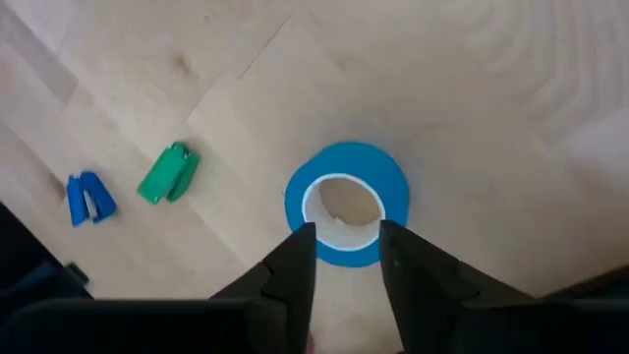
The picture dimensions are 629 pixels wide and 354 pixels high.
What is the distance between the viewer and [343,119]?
0.548ft

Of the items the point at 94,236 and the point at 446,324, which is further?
the point at 94,236

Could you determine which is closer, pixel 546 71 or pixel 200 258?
pixel 546 71

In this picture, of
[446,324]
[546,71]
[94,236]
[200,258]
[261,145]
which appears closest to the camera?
[446,324]

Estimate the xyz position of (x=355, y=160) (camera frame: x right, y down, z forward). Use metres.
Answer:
(0.019, -0.009, 0.157)

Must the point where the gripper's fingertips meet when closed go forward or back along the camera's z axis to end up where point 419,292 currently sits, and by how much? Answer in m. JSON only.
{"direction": "back", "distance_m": 0.035}

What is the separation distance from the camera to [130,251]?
0.875 ft

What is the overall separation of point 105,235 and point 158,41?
0.579ft

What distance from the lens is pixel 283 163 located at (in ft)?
0.618

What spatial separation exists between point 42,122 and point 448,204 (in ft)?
0.961

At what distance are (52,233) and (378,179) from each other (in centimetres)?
31.1

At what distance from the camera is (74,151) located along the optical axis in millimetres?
243

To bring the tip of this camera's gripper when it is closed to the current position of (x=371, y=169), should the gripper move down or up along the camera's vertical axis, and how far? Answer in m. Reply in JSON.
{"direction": "up", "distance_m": 0.023}

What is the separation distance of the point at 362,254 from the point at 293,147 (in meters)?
0.070

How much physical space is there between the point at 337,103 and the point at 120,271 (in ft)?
0.823

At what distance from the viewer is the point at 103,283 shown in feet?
0.977

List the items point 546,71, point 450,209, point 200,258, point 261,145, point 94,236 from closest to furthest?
point 546,71 < point 450,209 < point 261,145 < point 200,258 < point 94,236

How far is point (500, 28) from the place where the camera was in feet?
0.430

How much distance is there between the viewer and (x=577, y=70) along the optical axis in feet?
0.420

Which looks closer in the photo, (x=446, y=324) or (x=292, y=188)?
(x=446, y=324)

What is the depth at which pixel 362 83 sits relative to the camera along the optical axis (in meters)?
0.157

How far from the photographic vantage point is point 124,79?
0.662 feet

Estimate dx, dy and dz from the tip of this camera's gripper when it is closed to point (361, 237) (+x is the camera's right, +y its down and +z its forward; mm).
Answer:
(14, 13, 66)

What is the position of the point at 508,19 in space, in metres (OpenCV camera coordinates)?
(0.079, -0.066, 0.129)

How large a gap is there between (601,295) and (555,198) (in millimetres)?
53

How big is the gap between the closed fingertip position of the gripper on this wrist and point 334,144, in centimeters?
7.5

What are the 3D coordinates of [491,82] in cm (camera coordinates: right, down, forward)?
(7.8, -4.3, 13.9)
